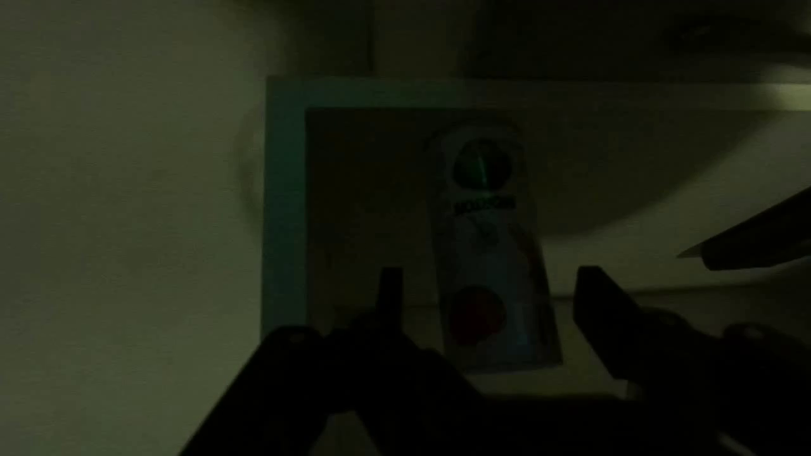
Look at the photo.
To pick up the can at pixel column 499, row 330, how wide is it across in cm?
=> roughly 3.6 cm
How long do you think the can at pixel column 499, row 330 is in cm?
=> roughly 8.9 cm
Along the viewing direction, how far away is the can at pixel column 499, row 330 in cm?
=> roughly 14.9 cm
